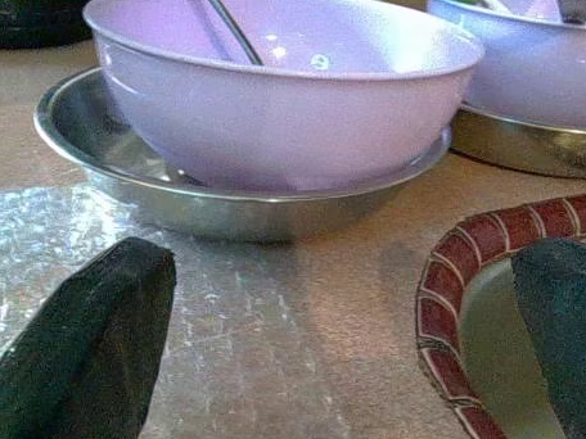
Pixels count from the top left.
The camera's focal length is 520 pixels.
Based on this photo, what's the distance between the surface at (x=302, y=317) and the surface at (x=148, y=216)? About 65 millimeters apart.
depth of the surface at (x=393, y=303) 158 millimeters, roughly.
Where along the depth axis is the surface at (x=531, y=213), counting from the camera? It's 211 millimeters away.
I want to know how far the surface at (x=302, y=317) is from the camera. Somewhere near 152 millimeters.
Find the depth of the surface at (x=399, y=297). I'd say 161 millimeters.
